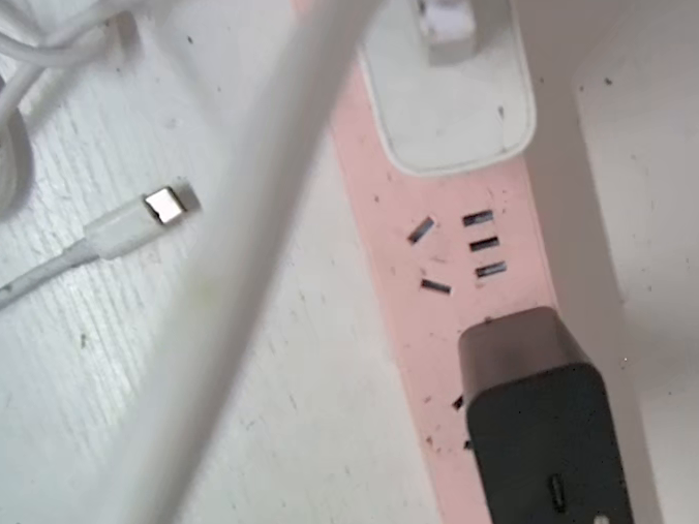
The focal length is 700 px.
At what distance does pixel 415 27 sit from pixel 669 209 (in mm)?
116

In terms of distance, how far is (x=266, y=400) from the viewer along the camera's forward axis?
22.2 cm

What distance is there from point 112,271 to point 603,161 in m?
0.14

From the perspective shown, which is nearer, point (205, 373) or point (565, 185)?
point (205, 373)

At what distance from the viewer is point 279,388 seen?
8.67 inches

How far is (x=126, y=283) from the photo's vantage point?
0.22m

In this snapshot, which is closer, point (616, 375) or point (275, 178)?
point (275, 178)

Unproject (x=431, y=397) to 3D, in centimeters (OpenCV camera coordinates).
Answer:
(2.2, 3.3, 18.5)

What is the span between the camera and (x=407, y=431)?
0.709 ft

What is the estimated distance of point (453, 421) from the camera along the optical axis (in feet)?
0.61

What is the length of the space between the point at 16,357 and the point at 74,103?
0.07 meters

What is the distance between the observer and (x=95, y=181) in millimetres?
220

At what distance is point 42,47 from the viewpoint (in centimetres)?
21.0

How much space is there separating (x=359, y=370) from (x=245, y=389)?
3.2 centimetres

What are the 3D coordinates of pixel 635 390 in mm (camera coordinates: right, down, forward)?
(88, 37, 202)

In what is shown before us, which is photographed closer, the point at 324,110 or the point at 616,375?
the point at 324,110

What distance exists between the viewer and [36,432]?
9.22 inches

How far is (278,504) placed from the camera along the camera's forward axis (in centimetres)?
22.6

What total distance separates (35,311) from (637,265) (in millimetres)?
168

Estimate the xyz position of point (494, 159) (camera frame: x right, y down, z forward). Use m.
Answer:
(0.024, -0.016, 0.116)

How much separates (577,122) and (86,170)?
0.13 metres
